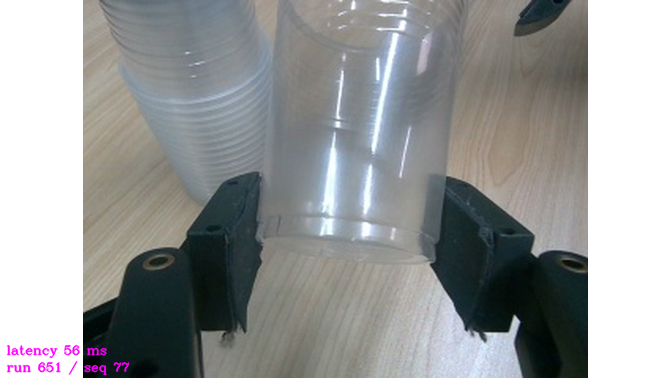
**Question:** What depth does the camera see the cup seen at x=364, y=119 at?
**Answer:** It's roughly 78 millimeters from the lens.

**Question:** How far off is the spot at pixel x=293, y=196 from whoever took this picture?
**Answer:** 79 millimeters.

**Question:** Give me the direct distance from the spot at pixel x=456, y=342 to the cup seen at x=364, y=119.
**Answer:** Somewhere around 147 millimeters.

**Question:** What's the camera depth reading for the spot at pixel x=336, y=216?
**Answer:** Approximately 76 millimeters.

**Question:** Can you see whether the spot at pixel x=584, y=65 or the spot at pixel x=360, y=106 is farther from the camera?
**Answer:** I think the spot at pixel x=584, y=65.

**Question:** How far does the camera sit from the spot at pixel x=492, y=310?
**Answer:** The spot at pixel x=492, y=310 sits about 80 millimeters away.

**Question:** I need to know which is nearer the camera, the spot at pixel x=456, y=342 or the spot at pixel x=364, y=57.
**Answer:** Looks like the spot at pixel x=364, y=57.

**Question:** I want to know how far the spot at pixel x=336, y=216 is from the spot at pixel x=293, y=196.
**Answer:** Looks like 11 millimeters.

